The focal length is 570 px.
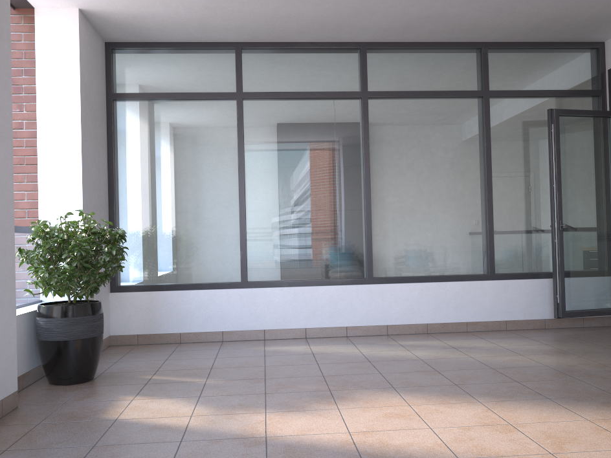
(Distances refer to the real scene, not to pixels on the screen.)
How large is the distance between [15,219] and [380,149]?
11.0 feet

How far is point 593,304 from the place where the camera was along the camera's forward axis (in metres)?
5.60

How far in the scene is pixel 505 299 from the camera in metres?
5.70

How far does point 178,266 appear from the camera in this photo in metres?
5.54

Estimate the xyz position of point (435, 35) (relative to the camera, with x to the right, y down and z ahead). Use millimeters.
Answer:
(1262, -1875, 5575)

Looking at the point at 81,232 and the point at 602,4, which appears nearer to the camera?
the point at 81,232

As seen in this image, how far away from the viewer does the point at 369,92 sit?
570 cm

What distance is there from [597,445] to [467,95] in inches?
158

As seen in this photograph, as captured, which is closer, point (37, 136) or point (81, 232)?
point (81, 232)

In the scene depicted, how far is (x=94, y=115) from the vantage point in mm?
5095

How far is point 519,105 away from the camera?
5834 mm

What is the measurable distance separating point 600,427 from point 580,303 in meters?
3.12

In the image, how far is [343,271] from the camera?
5.65 meters

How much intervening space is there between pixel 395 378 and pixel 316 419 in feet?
3.28

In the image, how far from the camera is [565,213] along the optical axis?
5554 millimetres

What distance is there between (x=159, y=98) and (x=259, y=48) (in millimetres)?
1083

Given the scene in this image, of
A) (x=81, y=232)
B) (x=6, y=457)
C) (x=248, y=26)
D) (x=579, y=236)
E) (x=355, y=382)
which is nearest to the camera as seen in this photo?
(x=6, y=457)

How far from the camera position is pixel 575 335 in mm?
5306

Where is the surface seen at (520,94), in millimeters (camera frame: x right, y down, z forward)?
(2173, -1362, 5811)

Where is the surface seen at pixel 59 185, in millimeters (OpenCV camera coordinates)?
(-2007, -350, 4681)

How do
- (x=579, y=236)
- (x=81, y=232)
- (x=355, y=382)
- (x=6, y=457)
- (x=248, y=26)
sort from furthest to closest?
(x=579, y=236)
(x=248, y=26)
(x=81, y=232)
(x=355, y=382)
(x=6, y=457)

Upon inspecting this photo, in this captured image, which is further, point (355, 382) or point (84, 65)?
point (84, 65)

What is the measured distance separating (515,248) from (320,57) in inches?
108
